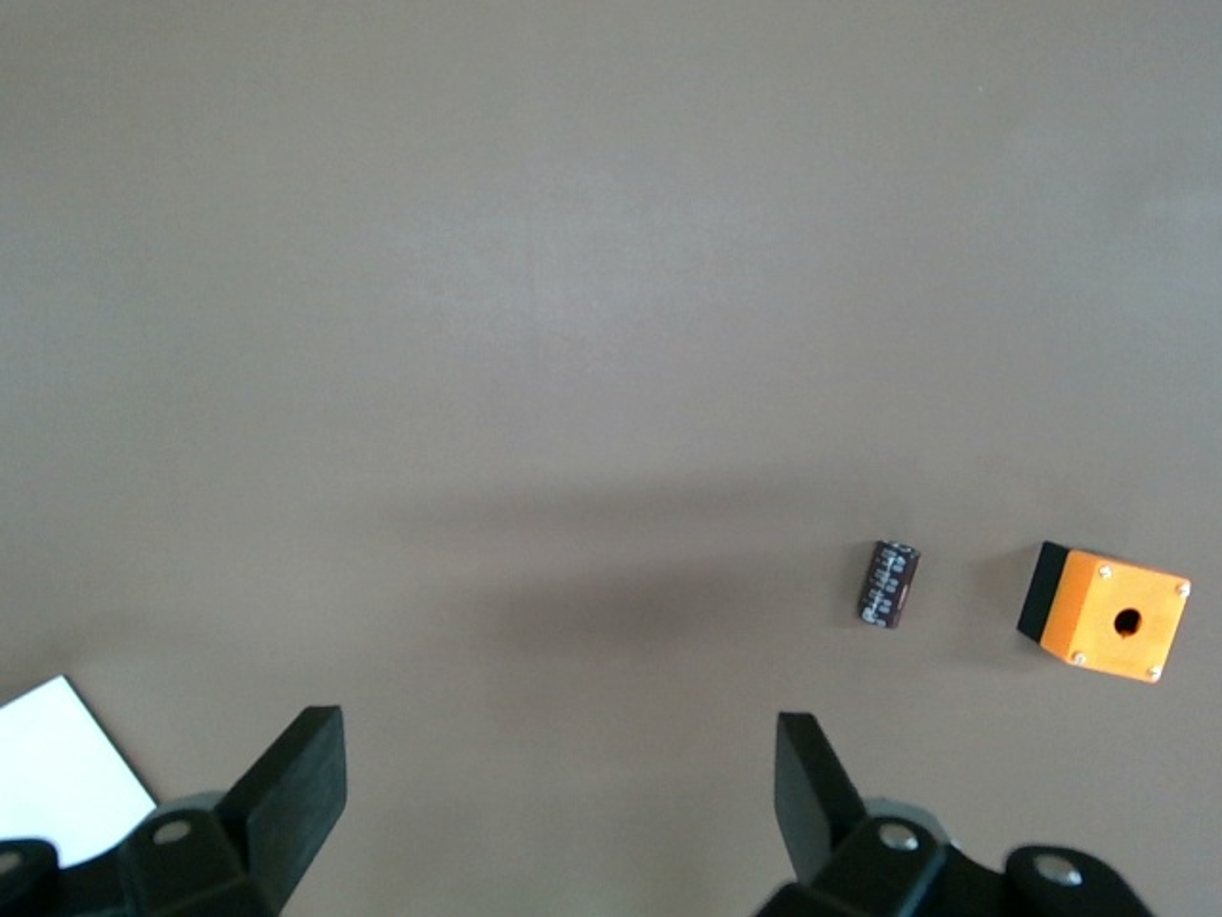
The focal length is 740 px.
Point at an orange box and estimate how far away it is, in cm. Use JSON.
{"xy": [1100, 612], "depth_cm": 52.0}
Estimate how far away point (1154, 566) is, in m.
0.580
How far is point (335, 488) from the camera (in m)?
0.553
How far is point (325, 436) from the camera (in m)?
0.548
